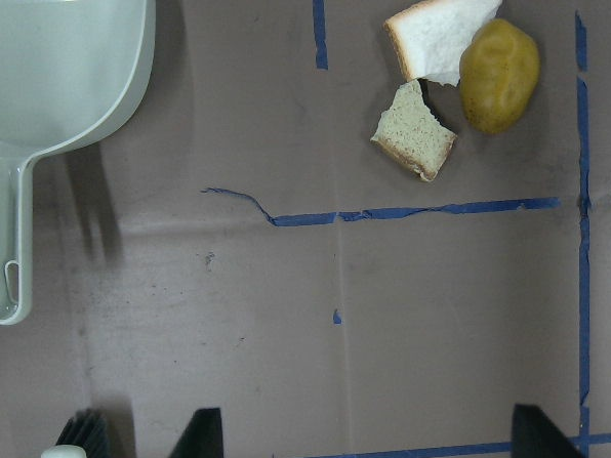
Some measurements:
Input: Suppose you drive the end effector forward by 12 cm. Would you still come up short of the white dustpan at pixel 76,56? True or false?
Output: True
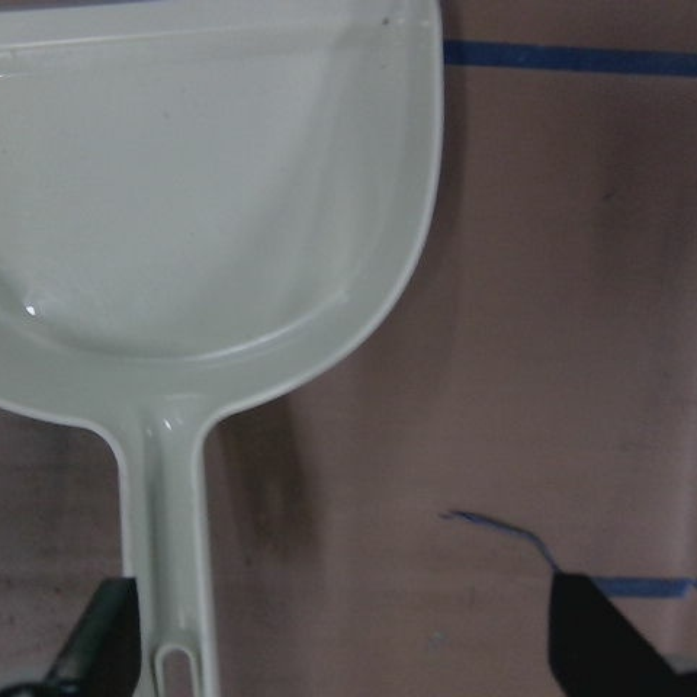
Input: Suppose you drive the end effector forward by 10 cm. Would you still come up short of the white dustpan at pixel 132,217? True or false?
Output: True
